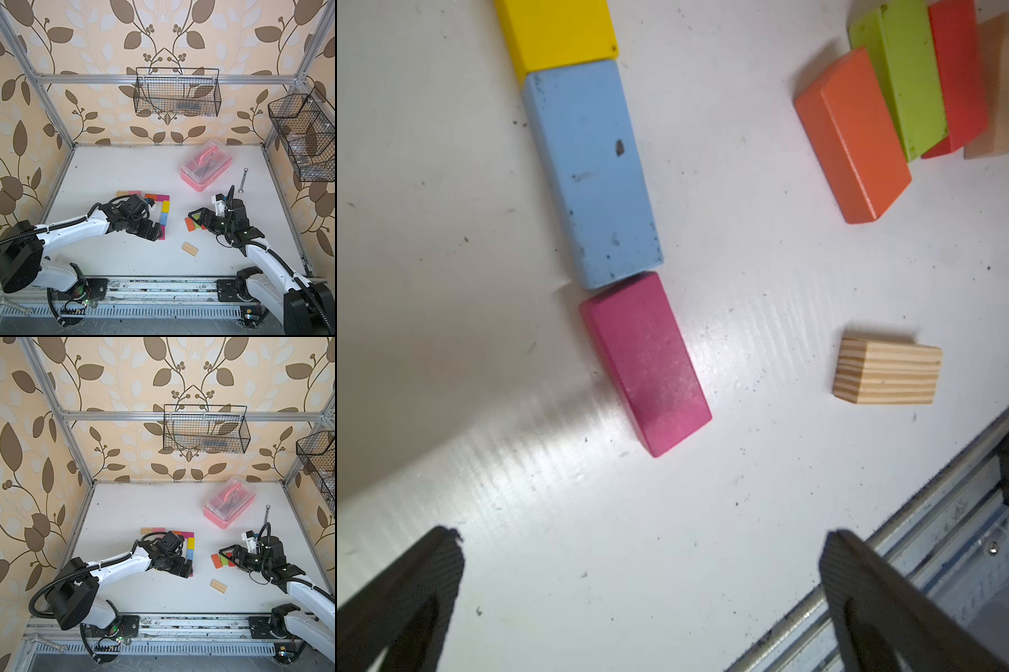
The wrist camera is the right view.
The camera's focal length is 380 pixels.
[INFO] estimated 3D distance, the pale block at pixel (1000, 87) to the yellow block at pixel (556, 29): 21.8 cm.
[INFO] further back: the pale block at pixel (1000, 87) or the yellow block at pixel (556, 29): The pale block.
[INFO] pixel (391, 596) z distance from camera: 6.6 cm.
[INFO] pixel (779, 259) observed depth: 17.1 cm.
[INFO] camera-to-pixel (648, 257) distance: 12.7 cm.
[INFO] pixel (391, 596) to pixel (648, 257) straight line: 10.3 cm.
